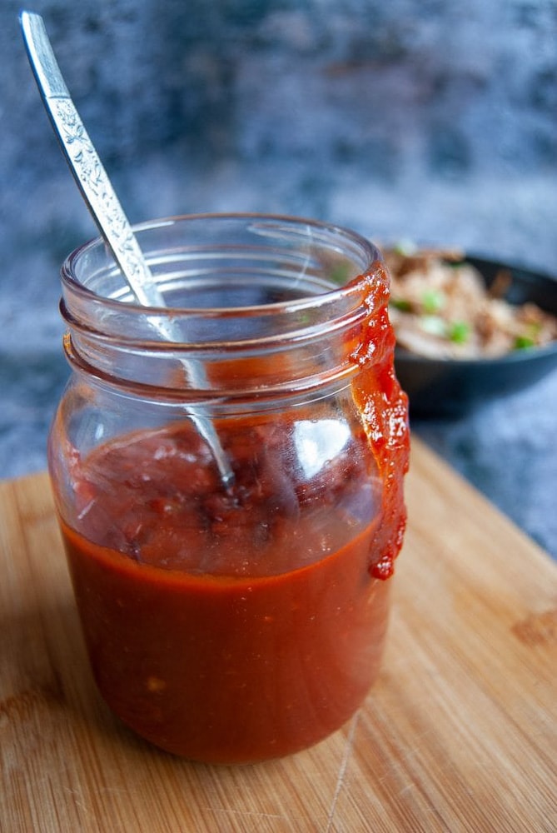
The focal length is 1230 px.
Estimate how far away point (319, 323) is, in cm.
25.6
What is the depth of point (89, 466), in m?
0.277
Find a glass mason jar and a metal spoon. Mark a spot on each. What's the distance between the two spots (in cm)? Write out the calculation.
Glass mason jar: at (232, 481), depth ≈ 26.8 cm
Metal spoon: at (103, 201), depth ≈ 26.6 cm
Offset across the image ≈ 6.7 cm
Depth offset = 26.8 − 26.6 = 0.2 cm
Distance = √(offset across the image² + depth offset²) = √(6.7² + 0.2²) = 6.7 cm
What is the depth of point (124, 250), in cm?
27.1
